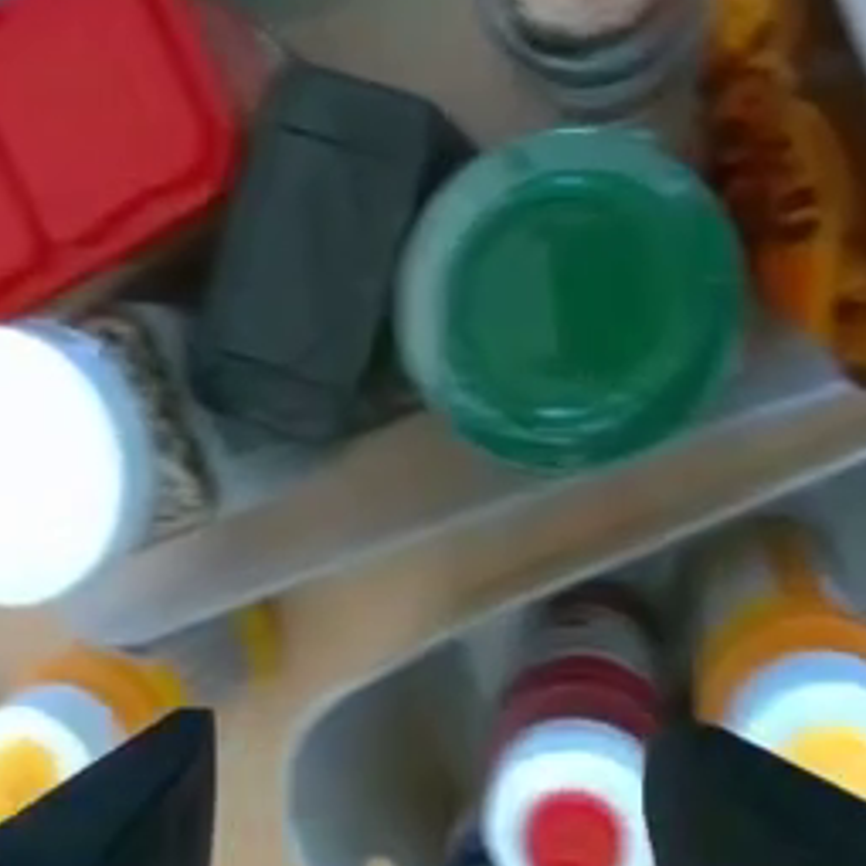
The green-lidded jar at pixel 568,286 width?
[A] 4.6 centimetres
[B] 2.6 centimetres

[A]

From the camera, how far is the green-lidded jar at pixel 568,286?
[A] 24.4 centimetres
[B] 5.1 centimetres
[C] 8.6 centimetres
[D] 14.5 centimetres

[D]

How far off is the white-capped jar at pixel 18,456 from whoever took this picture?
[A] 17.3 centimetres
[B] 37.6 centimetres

[A]

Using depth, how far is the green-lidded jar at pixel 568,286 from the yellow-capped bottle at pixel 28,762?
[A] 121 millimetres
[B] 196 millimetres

[A]

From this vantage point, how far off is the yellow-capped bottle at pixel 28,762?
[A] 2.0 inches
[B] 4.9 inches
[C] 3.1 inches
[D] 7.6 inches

[D]

